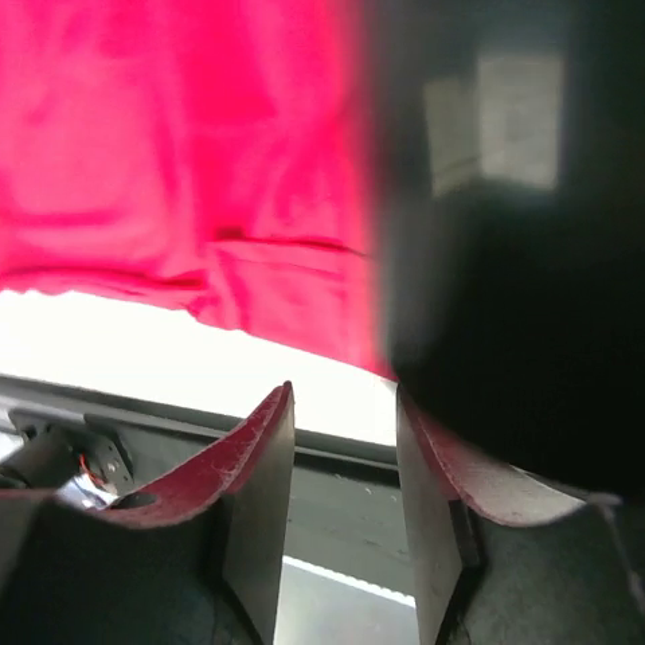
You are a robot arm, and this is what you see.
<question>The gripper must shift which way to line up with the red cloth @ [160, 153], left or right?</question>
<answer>left</answer>
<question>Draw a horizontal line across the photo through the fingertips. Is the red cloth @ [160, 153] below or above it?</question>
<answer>Above</answer>
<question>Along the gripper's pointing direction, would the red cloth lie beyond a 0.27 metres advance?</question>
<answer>No</answer>
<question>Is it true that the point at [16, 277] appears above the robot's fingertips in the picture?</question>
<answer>Yes</answer>
